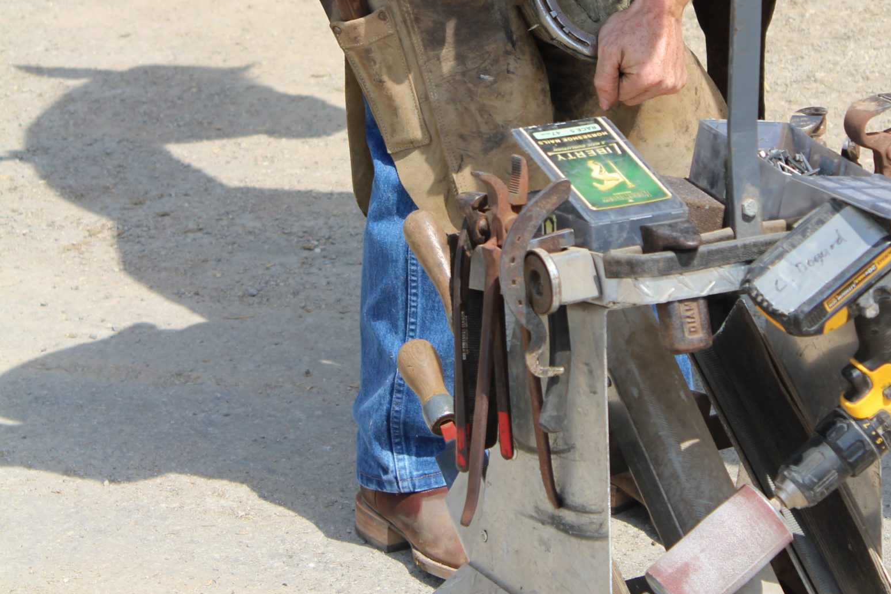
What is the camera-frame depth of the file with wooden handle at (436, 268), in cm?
269.7
